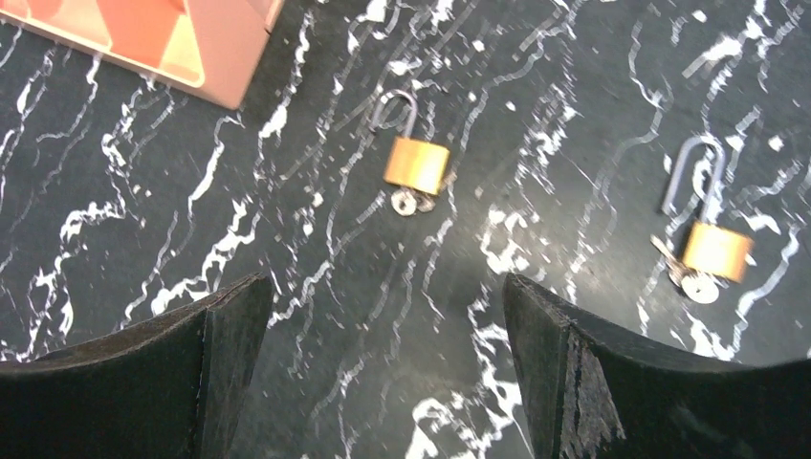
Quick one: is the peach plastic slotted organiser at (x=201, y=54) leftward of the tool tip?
yes
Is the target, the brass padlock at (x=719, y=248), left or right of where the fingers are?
Right.
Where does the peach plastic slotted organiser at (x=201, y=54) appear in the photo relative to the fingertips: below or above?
In the photo, the peach plastic slotted organiser at (x=201, y=54) is above the fingertips.
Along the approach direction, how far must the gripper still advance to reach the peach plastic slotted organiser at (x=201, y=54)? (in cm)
That'd be 17.4 cm.
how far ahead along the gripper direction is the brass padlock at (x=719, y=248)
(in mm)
The brass padlock at (x=719, y=248): 59 mm.
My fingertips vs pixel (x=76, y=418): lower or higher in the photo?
In the photo, the fingertips appear higher than pixel (x=76, y=418).
